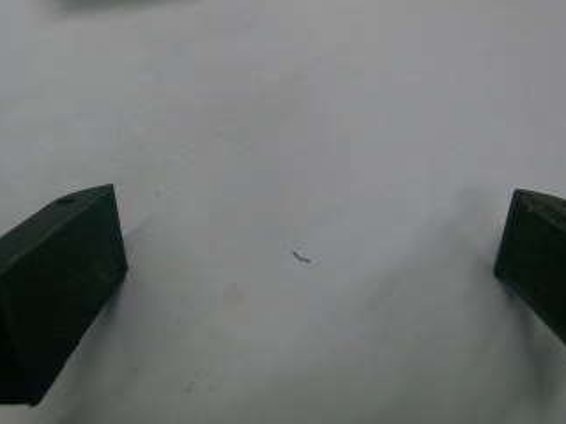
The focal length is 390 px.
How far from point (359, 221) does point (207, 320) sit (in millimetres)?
46

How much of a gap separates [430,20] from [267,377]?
0.130m

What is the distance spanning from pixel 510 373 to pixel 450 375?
14mm

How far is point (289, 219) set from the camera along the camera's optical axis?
102 mm

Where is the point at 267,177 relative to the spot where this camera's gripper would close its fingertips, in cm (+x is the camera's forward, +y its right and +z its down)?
(-0.4, -1.5, -1.2)

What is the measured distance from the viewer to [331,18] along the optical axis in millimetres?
135

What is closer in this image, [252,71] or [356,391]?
[356,391]

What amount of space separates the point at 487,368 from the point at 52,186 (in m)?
0.120

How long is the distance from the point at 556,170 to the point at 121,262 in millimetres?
122

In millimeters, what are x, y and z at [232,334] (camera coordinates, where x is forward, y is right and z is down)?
(89, -12, 29)

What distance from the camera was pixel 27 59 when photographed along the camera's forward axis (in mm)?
125

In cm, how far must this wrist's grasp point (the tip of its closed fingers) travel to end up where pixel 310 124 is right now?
2.9

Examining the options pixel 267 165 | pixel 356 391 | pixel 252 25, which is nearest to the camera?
pixel 356 391

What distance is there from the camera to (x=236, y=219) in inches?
4.01

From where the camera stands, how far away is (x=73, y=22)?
0.132m

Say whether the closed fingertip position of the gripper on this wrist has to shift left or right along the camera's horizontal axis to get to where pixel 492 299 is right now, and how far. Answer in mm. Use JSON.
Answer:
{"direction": "right", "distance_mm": 41}

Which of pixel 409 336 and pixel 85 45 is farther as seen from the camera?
pixel 85 45

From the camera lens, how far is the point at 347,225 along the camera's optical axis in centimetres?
10.2

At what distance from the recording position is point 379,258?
0.098 m

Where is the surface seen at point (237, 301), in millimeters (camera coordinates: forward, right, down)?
(93, -11, 22)

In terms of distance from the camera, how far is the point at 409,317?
92mm

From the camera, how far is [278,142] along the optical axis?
0.370 feet

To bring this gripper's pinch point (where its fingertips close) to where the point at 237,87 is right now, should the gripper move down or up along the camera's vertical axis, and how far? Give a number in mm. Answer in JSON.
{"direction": "up", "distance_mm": 41}

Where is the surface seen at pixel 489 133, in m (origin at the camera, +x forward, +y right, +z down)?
(0.116, 0.063, -0.024)

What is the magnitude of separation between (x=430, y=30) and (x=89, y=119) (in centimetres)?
11.7

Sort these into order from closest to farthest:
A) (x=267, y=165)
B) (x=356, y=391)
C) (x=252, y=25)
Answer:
(x=356, y=391) < (x=267, y=165) < (x=252, y=25)
